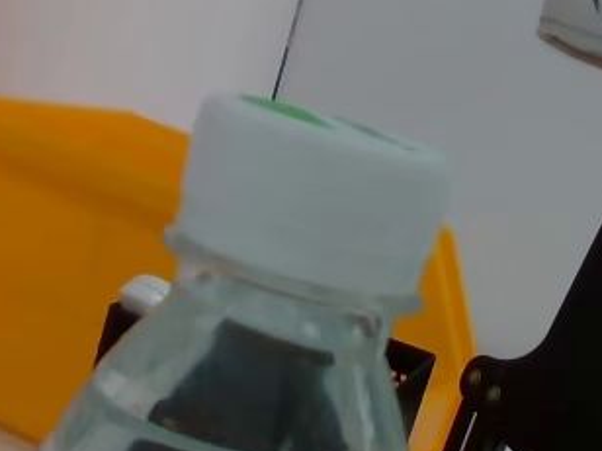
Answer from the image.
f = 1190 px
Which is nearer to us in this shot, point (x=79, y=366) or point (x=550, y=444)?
point (x=550, y=444)
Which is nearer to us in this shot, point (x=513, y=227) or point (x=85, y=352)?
point (x=85, y=352)
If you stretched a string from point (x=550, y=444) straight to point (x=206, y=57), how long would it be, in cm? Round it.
43
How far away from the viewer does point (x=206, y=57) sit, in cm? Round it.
76
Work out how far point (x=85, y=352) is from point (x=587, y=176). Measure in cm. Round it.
45
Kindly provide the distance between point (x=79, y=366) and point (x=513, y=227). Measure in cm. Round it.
44
